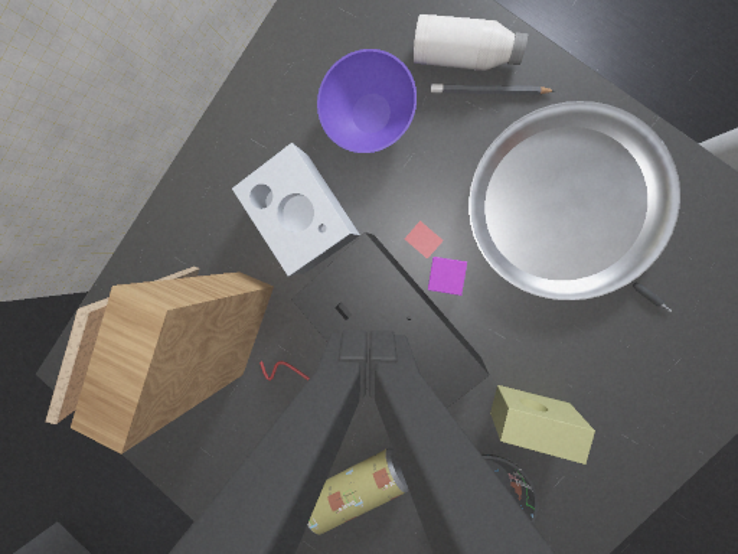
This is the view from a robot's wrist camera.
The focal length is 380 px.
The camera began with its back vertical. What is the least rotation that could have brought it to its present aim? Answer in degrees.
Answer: 80
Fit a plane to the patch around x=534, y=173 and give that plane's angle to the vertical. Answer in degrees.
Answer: 90
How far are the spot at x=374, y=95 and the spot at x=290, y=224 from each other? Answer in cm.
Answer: 18.8
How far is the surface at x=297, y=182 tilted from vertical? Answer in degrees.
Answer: 90
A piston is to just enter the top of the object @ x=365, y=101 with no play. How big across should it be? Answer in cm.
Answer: 10.9
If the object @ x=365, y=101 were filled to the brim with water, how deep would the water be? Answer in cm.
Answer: 3.8
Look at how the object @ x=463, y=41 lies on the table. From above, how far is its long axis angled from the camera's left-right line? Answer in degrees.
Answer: 10
